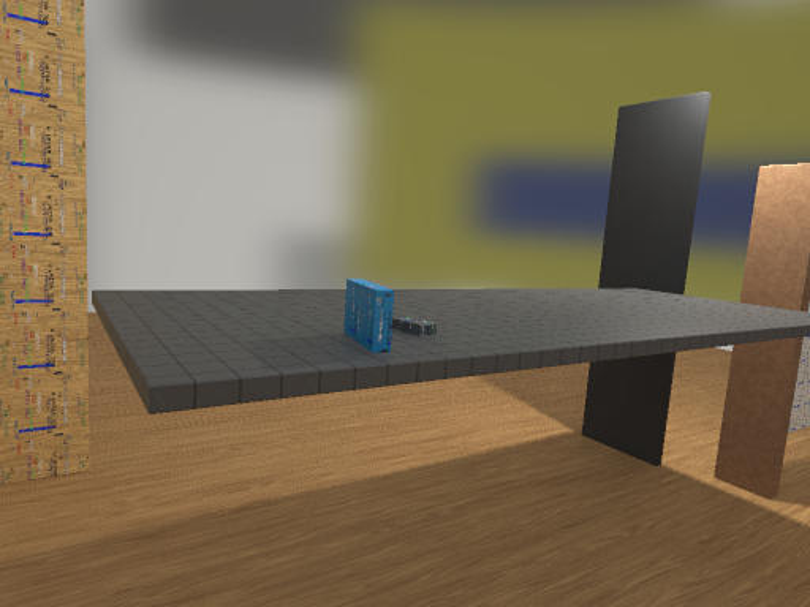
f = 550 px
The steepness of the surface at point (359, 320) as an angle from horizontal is 90 degrees.
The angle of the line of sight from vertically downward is 82 degrees.
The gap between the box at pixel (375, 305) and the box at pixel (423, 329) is 73 millimeters.
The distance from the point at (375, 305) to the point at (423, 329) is 172 millimeters.
